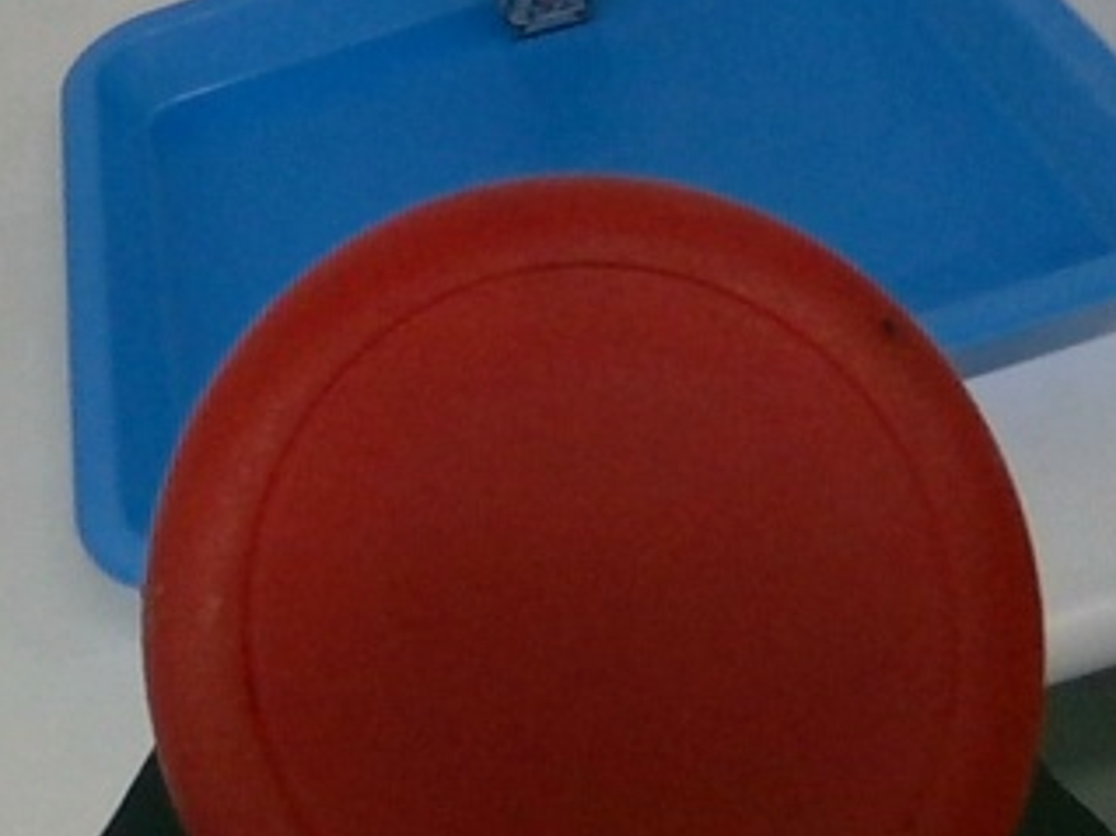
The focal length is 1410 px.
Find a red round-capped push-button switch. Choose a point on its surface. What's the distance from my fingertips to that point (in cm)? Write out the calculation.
Where the fingertips would meet: pixel (529, 548), depth ≈ 10.0 cm
Red round-capped push-button switch: pixel (596, 592), depth ≈ 5.9 cm
Forward = object depth - fingertip depth = 5.9 - 10.0 = -4.1 cm
Right of the fingertips ≈ -0.1 cm
Down from the fingertips ≈ -0.7 cm
Straight-line distance = √(forward² + right² + down²) = √((-4.1)² + (-0.1)² + (-0.7)²) = 4.2 cm
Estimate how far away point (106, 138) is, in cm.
50.7
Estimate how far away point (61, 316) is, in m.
0.49
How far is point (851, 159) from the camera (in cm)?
44.5
